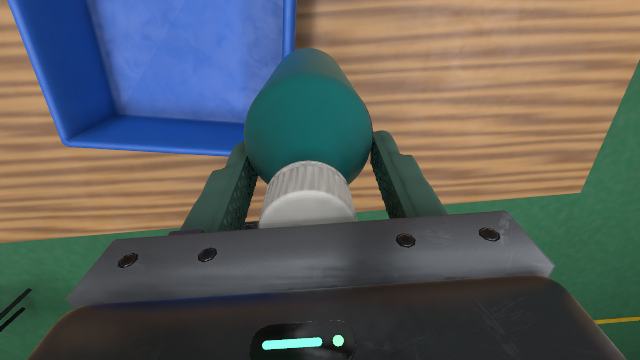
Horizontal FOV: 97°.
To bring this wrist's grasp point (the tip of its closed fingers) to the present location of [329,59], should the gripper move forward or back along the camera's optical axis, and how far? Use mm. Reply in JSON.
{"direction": "forward", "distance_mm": 49}

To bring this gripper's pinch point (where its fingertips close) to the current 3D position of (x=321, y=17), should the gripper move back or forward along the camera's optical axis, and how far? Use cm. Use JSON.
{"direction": "forward", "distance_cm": 32.5}

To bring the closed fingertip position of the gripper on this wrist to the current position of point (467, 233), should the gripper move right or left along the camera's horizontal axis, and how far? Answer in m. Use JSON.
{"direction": "right", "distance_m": 0.041}

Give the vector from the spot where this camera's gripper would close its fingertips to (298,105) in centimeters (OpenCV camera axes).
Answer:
(-0.5, -1.5, -4.3)

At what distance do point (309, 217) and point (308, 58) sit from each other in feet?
0.445

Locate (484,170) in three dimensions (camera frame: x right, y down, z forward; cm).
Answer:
(37.9, -2.2, 65.1)

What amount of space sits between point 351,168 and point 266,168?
3.7 centimetres

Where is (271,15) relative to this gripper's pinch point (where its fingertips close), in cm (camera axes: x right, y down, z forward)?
(-7.8, -26.1, 31.4)

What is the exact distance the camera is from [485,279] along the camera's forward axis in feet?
0.199

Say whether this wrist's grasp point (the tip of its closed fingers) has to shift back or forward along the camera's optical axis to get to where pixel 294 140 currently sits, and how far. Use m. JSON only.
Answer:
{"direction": "back", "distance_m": 0.053}

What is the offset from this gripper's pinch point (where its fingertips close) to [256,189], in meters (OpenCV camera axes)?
(-0.143, 0.038, 0.489)

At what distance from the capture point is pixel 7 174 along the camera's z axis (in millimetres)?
609

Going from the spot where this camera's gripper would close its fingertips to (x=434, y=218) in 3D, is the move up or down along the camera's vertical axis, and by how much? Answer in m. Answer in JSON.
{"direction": "down", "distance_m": 0.027}

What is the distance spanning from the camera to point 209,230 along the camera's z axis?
0.099 m

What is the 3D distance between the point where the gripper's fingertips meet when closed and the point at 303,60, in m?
0.059

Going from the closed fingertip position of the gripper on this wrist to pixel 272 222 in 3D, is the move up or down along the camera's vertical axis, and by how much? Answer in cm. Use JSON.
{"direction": "down", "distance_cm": 2.8}

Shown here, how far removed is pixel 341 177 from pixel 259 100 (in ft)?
0.206

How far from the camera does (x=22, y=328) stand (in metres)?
2.055

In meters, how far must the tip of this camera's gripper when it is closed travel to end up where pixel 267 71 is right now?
0.412

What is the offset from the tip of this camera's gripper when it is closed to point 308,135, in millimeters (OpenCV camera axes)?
(-1, -1, -52)
